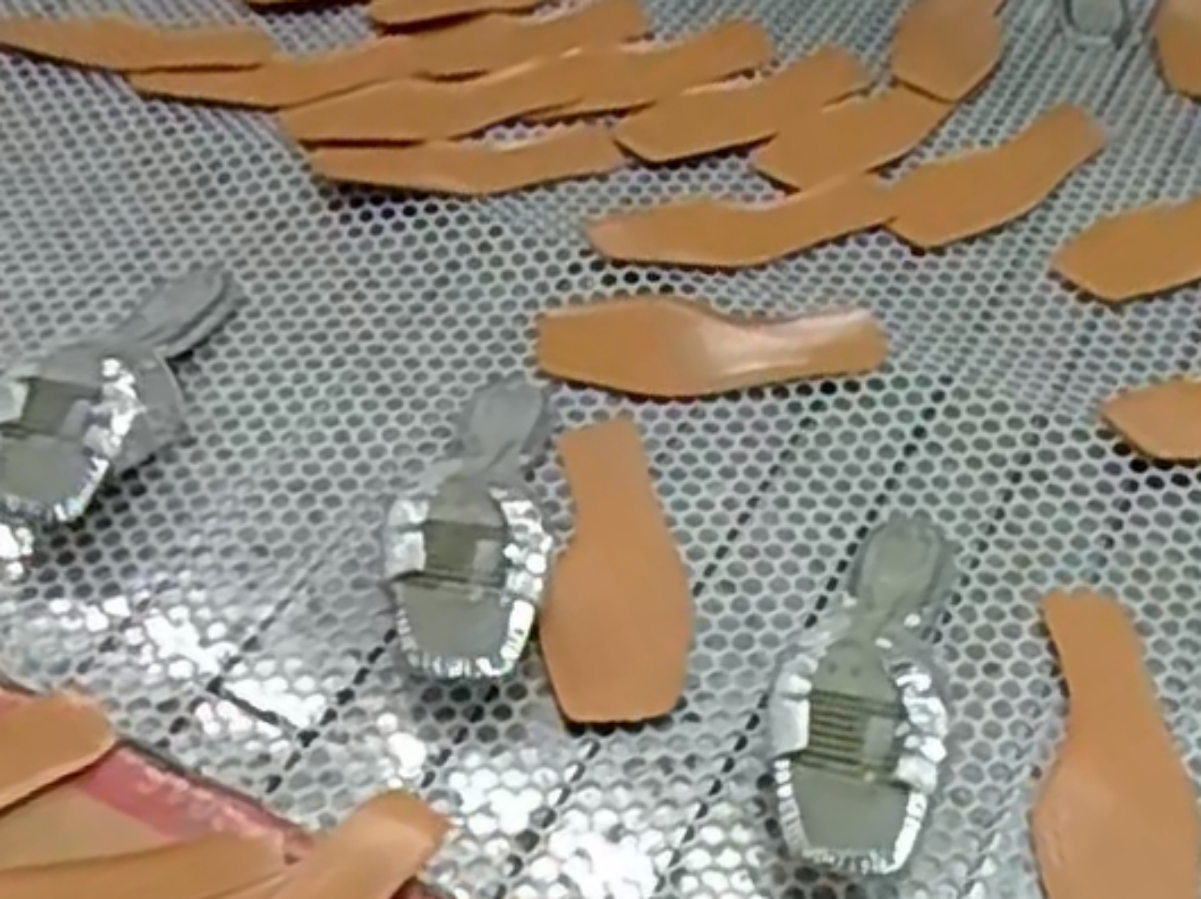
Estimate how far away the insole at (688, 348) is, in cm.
92.5
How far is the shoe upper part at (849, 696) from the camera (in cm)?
75.2
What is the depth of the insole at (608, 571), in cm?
82.2
